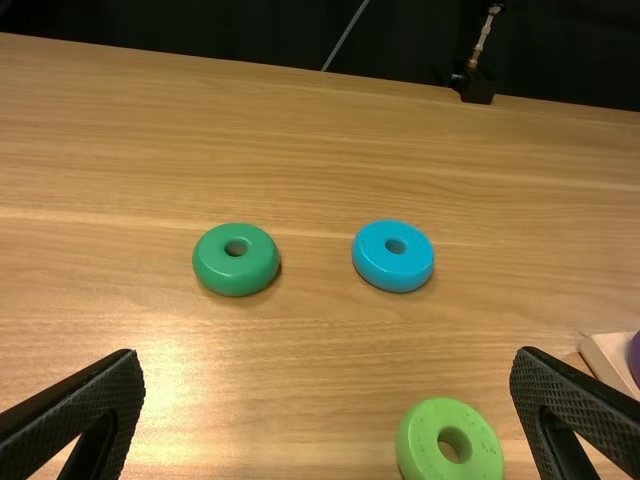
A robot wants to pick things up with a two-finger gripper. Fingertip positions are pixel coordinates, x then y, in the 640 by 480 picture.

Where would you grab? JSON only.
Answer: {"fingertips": [[177, 266], [292, 263]]}

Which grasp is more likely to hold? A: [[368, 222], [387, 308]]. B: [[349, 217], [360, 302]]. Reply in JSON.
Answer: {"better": "A", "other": "slips"}

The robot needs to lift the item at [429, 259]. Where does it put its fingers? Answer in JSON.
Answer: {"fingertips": [[339, 242], [443, 281]]}

